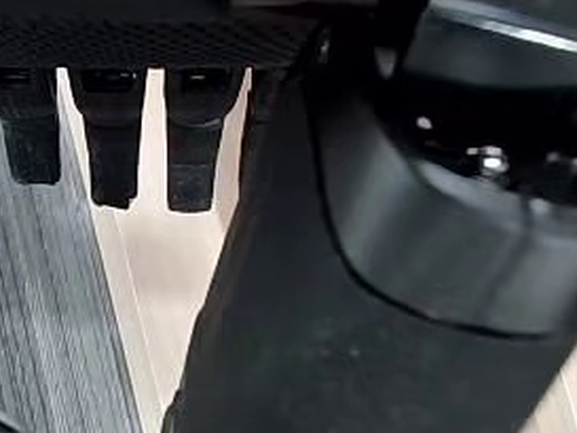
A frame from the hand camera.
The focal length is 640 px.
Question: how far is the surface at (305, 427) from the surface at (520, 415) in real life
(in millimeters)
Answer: ~21 millimeters

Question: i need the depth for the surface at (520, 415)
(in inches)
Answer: ~3 inches

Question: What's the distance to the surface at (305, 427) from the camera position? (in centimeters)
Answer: ~7 centimeters

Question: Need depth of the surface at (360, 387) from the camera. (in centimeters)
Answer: ~7 centimeters

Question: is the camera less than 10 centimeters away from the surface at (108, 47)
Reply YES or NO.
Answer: YES

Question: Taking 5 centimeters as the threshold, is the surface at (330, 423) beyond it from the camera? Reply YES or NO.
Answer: YES

